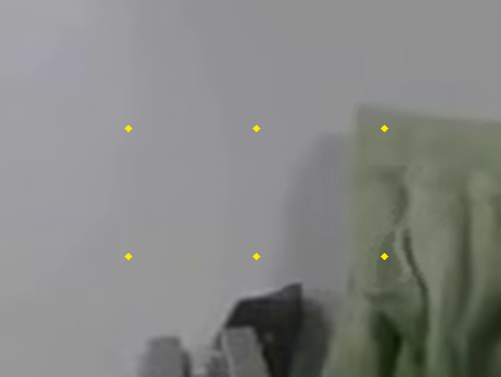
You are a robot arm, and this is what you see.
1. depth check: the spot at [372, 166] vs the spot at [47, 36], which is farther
spot at [47, 36]
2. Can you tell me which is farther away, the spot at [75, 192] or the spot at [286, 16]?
spot at [286, 16]
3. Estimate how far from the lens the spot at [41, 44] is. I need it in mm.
345
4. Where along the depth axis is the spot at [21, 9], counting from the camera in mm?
367
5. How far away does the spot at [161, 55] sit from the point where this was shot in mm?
336
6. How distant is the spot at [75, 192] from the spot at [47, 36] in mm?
98
